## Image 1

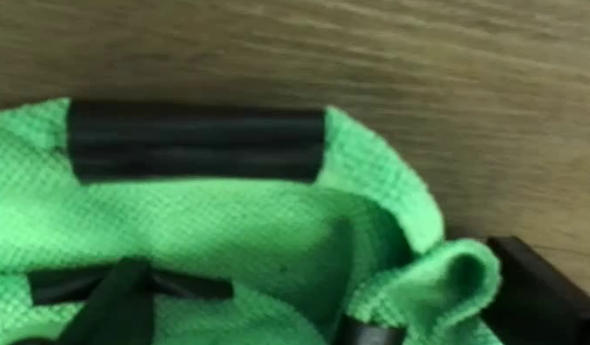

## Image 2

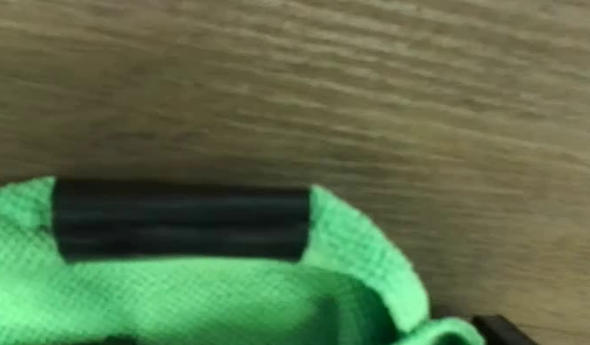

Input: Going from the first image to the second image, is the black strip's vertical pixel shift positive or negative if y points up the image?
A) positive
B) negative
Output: B)
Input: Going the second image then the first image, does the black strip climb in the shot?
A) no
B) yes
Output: B)
